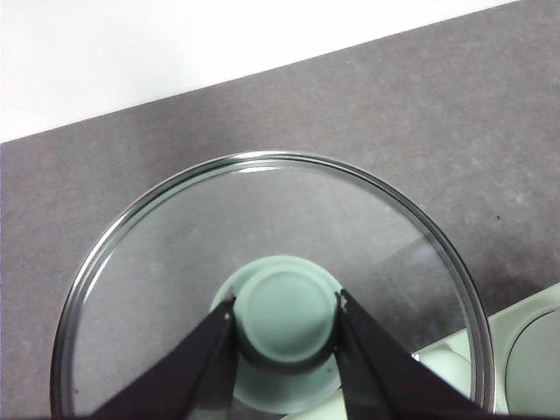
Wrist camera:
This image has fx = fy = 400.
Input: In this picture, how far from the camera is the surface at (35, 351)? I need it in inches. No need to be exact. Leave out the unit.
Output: 14
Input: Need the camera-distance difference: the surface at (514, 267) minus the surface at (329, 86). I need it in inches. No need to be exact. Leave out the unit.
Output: -4
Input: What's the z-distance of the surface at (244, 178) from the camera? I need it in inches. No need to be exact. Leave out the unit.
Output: 16
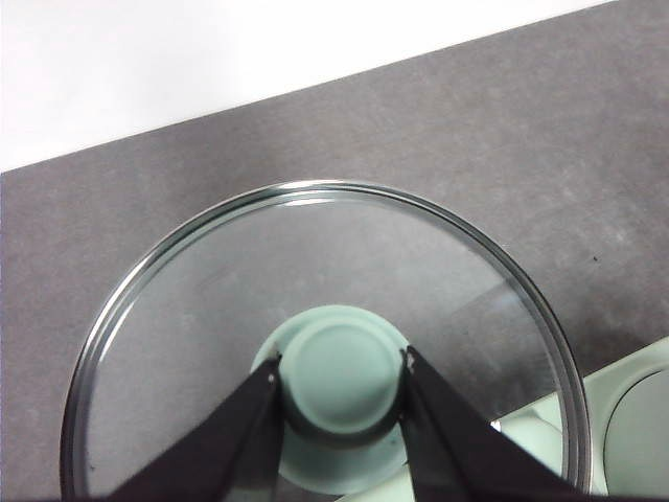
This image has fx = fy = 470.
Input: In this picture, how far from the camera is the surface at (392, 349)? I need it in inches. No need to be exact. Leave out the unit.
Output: 4
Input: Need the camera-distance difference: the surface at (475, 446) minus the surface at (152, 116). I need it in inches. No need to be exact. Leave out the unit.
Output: -15
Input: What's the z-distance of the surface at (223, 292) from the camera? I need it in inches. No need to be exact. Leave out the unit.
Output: 15
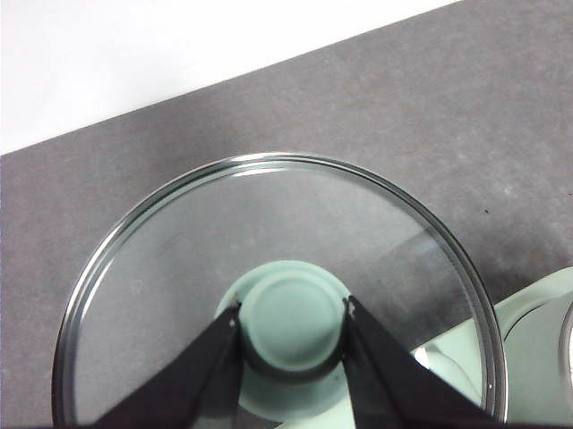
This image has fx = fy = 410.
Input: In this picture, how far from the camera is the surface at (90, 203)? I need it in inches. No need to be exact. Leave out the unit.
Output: 17
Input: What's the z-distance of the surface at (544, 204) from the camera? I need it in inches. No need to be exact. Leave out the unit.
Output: 18
